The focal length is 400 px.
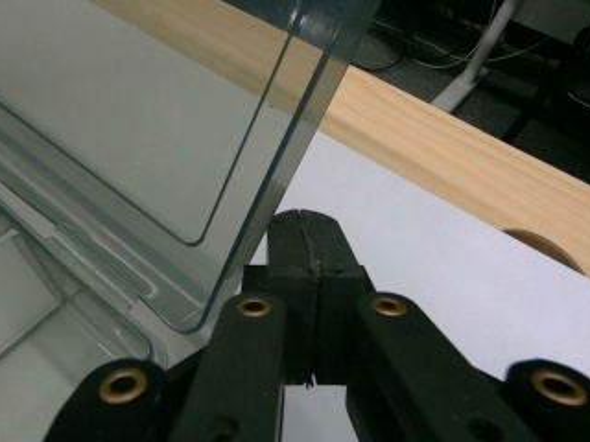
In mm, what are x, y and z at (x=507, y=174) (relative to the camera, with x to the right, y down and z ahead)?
(121, -27, 238)

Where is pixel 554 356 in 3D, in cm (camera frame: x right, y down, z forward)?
(9.0, 4.7, 14.6)

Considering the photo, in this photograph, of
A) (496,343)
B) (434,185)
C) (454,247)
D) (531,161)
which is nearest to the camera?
(496,343)

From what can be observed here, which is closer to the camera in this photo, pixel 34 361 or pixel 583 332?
pixel 34 361

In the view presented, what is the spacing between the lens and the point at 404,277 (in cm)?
15.6

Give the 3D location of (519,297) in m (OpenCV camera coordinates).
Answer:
(0.084, 0.029, 0.158)

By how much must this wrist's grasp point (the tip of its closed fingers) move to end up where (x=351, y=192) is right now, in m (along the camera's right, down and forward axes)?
(0.024, -0.019, 0.064)

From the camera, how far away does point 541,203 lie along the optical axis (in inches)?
8.96

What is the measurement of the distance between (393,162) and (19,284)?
18.7cm

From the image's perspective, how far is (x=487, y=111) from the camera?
140.2 centimetres

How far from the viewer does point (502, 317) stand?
5.98 inches

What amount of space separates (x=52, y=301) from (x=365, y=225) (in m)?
0.117

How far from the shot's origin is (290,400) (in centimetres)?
12.2

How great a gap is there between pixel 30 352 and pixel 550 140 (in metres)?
1.596

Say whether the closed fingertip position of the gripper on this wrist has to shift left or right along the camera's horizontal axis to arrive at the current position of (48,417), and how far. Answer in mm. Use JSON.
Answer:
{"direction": "left", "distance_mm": 69}

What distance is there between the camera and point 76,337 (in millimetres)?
119

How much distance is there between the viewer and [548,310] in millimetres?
156

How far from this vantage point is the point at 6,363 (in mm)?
112

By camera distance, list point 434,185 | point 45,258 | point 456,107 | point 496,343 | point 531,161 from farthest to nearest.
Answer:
point 456,107
point 531,161
point 434,185
point 496,343
point 45,258

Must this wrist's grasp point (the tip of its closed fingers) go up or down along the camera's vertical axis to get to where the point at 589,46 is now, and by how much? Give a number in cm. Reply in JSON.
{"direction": "up", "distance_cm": 34.2}

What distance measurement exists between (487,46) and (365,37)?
1.430ft

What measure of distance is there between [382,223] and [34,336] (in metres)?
0.132

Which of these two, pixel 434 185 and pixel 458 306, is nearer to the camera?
pixel 458 306

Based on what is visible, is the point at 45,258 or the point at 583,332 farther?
the point at 583,332

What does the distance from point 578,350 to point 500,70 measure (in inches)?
66.18

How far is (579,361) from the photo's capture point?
5.75 inches

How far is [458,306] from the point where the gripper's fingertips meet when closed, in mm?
75
